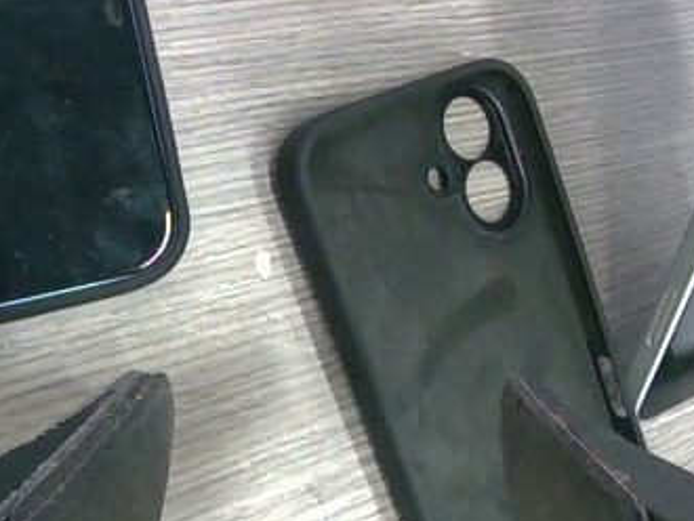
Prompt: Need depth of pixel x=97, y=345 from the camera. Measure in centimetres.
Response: Pixel x=97, y=345 lies at roughly 16.6 centimetres from the camera.

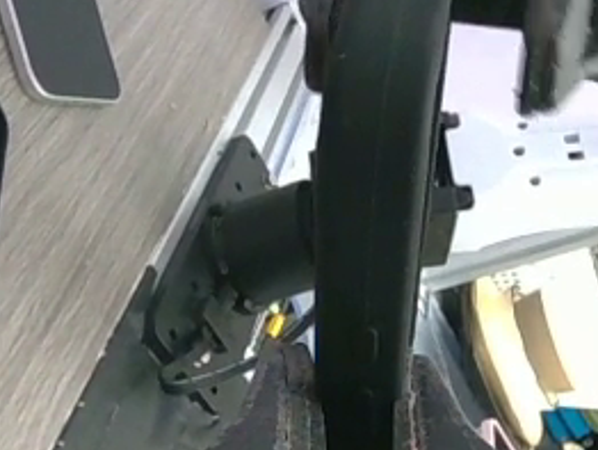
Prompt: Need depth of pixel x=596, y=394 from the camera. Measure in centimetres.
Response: Pixel x=596, y=394 lies at roughly 102.5 centimetres from the camera.

